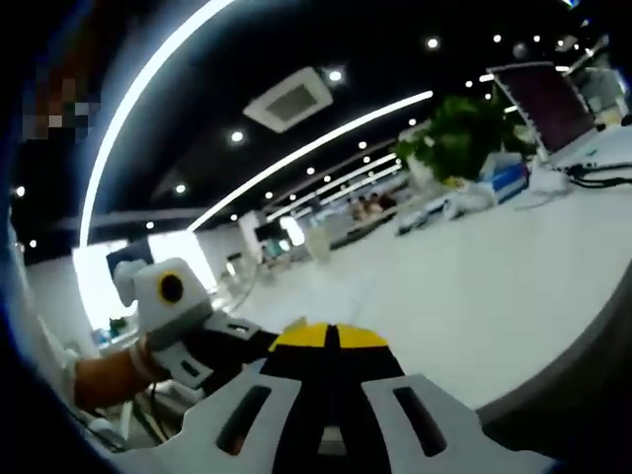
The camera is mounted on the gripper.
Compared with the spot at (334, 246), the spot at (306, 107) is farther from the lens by 1666 mm.
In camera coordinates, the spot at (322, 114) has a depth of 3458 mm.
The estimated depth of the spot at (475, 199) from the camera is 353 mm.
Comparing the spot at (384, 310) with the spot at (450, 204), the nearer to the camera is the spot at (384, 310).
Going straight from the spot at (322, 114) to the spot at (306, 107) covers 836 mm.
